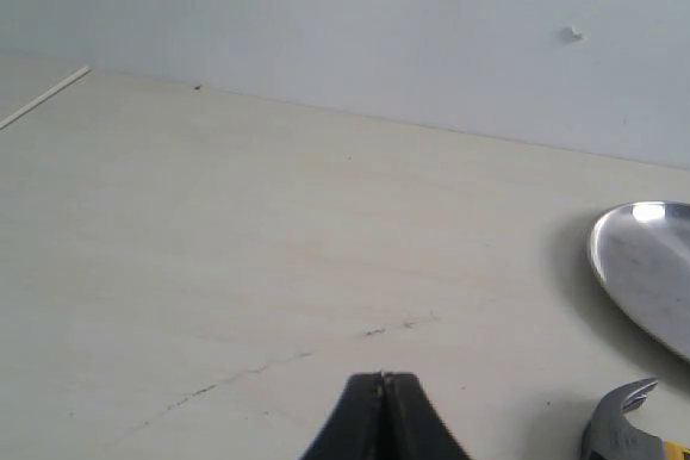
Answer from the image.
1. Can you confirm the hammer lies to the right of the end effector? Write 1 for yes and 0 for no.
1
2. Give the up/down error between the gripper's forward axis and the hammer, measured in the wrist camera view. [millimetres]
Down by 124 millimetres.
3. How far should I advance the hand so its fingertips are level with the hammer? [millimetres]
142 millimetres.
